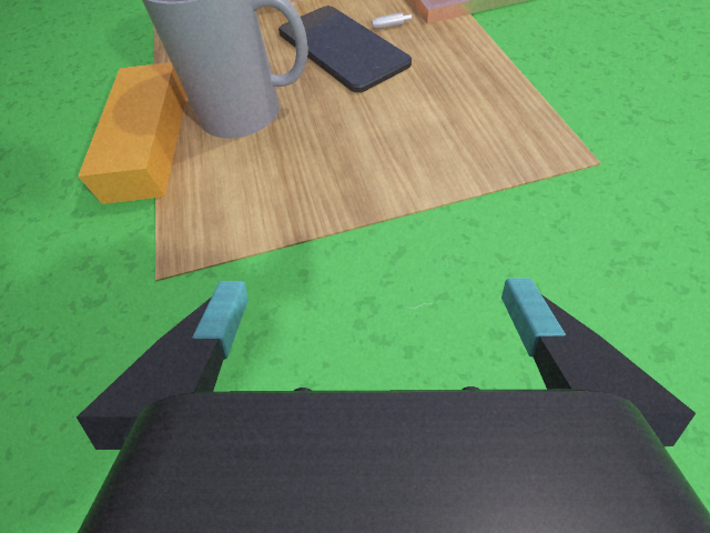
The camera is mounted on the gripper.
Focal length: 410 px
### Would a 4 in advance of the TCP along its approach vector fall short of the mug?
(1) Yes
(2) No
1

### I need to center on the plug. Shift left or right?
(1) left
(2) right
2

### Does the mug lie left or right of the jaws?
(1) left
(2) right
1

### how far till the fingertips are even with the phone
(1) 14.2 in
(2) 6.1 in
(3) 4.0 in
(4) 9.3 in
1

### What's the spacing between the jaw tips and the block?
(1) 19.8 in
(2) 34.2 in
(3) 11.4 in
3

